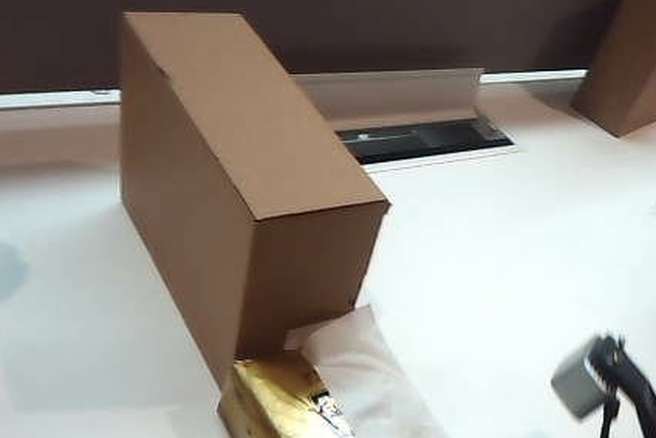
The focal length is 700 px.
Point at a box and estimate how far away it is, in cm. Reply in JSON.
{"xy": [257, 214], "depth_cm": 39.3}
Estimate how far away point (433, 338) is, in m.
0.62
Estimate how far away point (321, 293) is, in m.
0.47
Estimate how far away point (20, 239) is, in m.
0.56
